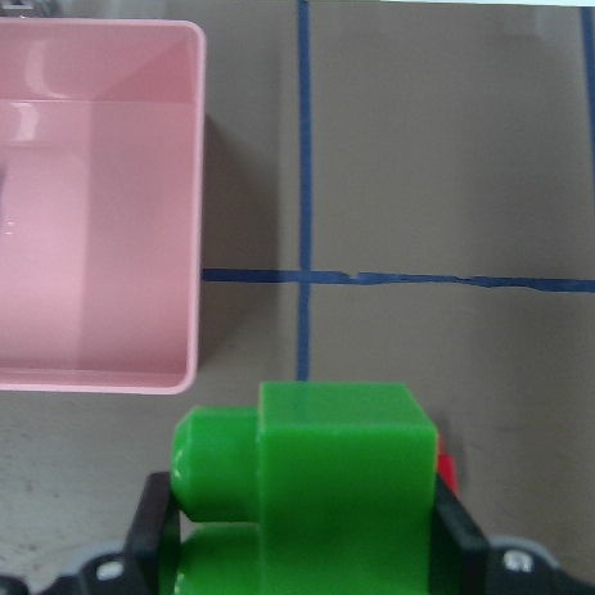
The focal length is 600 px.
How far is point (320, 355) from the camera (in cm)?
45.5
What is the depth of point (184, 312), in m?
0.46
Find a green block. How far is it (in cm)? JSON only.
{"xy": [328, 467], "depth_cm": 12.6}
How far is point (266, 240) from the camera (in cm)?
46.9
